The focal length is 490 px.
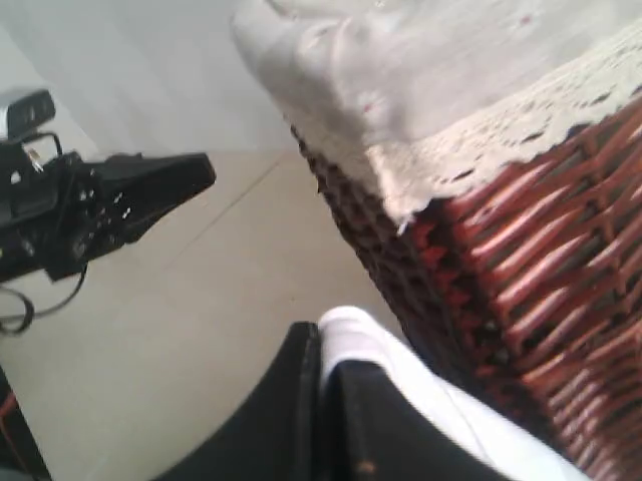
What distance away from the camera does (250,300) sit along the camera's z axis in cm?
73.7

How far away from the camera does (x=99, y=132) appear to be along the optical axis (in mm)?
1950

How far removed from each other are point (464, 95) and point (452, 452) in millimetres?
126

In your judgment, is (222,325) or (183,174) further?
(222,325)

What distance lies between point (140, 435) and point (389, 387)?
631 millimetres

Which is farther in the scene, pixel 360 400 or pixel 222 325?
pixel 222 325

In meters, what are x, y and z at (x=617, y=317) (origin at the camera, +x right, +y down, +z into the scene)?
(0.139, 0.045, 0.233)

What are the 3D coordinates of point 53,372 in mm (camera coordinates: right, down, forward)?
(-447, 254, 839)

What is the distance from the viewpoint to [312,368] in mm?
93

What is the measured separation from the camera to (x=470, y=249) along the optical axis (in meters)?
0.195

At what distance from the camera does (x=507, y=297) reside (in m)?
0.210

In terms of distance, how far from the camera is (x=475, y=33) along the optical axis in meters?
0.156

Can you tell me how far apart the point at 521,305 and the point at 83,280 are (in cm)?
106.1

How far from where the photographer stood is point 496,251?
0.651 feet

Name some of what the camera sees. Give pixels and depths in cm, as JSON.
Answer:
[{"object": "white T-shirt", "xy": [351, 336], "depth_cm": 10.6}]

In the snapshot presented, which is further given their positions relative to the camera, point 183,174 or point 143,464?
point 143,464

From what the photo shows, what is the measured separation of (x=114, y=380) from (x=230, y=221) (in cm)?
35.7

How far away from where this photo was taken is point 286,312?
0.675 meters
